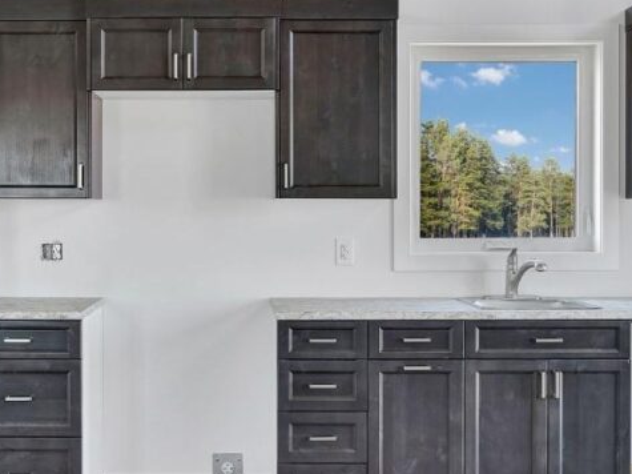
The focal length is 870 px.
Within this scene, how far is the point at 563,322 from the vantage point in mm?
3469

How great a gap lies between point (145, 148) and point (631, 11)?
220cm

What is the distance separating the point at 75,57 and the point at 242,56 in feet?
2.24

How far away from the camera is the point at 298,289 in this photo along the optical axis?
3923 millimetres

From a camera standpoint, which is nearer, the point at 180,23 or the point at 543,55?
the point at 180,23

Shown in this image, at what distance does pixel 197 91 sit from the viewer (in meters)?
3.47

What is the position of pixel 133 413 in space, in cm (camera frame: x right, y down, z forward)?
(-82, 80, 387)

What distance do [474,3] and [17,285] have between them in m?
2.40

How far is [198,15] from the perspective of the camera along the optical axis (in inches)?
136

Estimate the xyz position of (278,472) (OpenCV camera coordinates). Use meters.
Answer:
(-0.15, 0.91, 3.40)

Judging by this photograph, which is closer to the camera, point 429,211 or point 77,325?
point 77,325

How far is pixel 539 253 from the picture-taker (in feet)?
13.3

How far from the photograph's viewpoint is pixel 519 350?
3457 millimetres

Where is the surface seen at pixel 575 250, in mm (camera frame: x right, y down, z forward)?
(1163, 62, 4086)

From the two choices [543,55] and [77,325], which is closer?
[77,325]

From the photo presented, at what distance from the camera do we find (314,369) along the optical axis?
11.2 ft

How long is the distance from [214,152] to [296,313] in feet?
2.98

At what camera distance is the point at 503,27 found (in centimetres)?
398

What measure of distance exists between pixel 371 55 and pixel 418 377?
4.27ft

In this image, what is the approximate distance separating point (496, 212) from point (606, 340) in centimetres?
83

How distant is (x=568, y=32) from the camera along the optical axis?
4001mm
